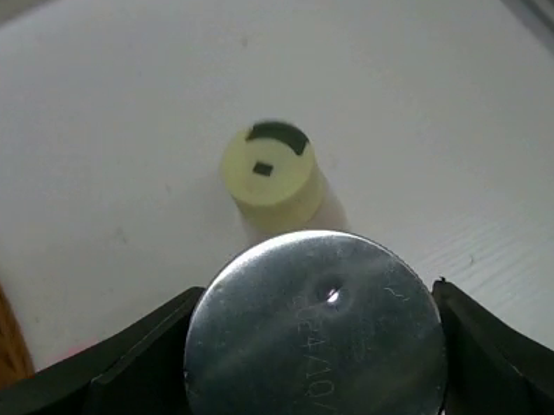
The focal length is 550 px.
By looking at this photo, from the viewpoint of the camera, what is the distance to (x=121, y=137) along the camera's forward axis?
432 mm

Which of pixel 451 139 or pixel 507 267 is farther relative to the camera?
pixel 451 139

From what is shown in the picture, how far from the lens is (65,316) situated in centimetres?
37.8

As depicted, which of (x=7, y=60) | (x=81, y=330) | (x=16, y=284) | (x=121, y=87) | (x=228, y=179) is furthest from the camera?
(x=7, y=60)

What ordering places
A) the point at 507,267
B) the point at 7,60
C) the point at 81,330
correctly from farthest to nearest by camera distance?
1. the point at 7,60
2. the point at 81,330
3. the point at 507,267

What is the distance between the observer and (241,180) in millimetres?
270

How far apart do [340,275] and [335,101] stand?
12.18 inches

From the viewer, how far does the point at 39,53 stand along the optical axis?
1.595 feet

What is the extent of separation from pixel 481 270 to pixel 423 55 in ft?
0.573

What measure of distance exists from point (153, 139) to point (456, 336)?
0.347m

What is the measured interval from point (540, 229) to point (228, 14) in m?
0.300

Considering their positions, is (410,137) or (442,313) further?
(410,137)

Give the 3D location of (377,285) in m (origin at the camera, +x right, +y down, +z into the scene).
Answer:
(0.021, 0.017, 0.115)

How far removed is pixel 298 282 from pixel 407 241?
0.820 feet

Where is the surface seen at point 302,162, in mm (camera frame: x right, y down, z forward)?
(13, -21, 267)

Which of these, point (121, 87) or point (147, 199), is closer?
point (147, 199)

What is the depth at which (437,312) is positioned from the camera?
0.370 feet

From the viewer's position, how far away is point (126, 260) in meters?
0.387

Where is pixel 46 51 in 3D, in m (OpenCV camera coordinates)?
(-0.191, -0.131, 0.486)

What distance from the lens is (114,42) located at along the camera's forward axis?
47.6 cm

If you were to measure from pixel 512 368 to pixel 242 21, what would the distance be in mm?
421

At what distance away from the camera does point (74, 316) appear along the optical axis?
0.377 metres

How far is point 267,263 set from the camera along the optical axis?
0.386ft
